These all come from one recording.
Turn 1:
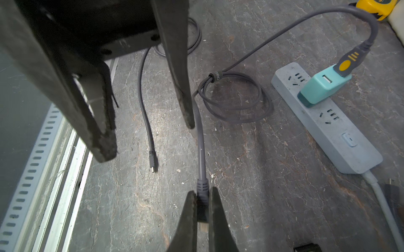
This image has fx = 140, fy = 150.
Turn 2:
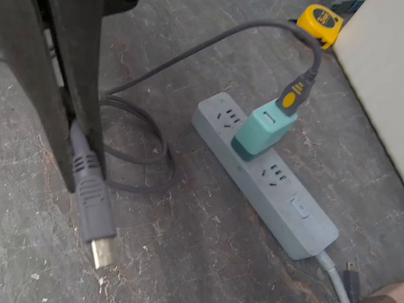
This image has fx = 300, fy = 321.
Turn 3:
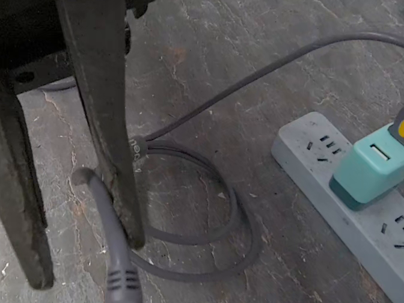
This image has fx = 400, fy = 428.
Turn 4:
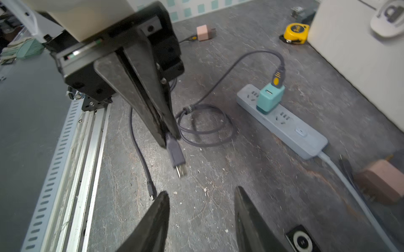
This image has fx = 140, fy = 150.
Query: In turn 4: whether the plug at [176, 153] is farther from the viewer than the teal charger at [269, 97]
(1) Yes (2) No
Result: 2
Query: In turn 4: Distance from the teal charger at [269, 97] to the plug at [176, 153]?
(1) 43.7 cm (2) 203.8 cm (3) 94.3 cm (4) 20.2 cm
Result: 4
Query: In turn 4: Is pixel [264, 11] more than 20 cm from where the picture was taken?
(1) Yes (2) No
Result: 1
